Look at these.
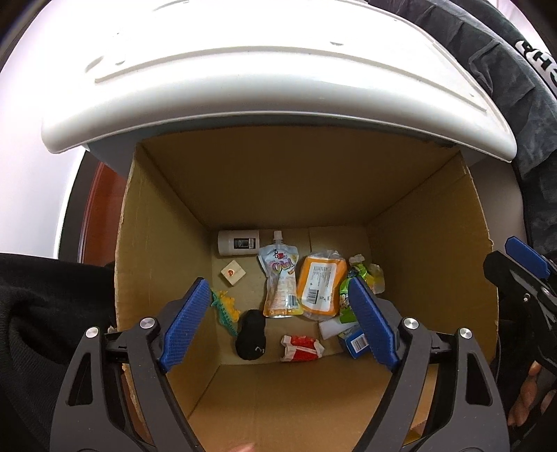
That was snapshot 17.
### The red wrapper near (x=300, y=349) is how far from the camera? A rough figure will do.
Approximately 35 cm.

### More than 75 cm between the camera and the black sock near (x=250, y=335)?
No.

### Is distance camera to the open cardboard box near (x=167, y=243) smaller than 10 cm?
No.

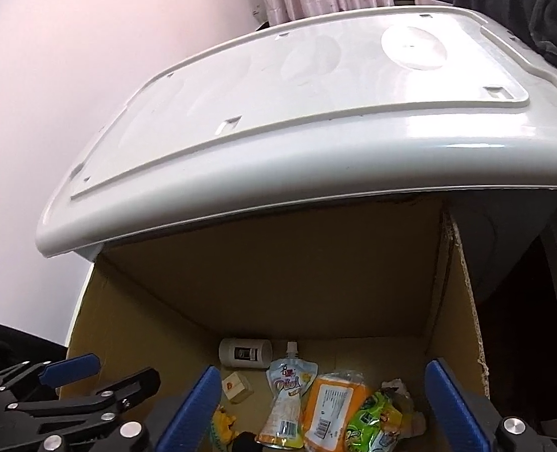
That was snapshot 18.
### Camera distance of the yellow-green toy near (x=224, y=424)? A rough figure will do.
Approximately 40 cm.

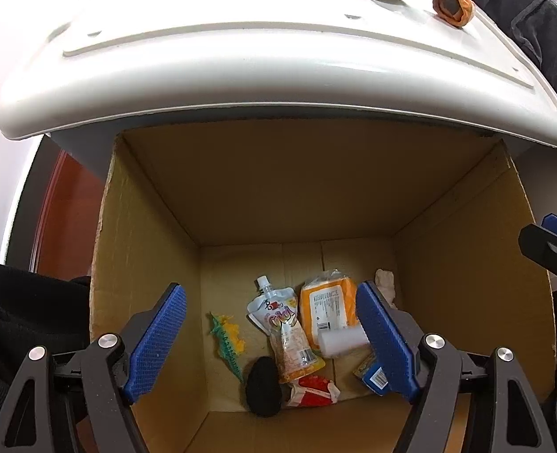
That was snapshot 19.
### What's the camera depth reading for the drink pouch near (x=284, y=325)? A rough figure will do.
Approximately 37 cm.

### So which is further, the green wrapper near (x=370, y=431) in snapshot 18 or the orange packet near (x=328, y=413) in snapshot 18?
The orange packet.

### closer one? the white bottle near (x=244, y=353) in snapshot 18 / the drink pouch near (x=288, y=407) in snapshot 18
The drink pouch.

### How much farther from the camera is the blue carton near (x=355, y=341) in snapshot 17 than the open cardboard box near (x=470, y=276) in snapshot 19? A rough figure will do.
7 cm.

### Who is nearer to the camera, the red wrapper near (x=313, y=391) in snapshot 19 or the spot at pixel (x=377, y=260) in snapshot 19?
The red wrapper near (x=313, y=391) in snapshot 19.

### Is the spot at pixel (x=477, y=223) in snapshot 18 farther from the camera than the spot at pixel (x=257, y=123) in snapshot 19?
Yes.

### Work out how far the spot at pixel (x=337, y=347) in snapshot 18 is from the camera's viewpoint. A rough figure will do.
Approximately 44 cm.

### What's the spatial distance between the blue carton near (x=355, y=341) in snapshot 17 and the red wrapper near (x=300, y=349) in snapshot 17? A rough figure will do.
Approximately 10 cm.

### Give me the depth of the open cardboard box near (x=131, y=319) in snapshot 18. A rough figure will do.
Approximately 34 cm.

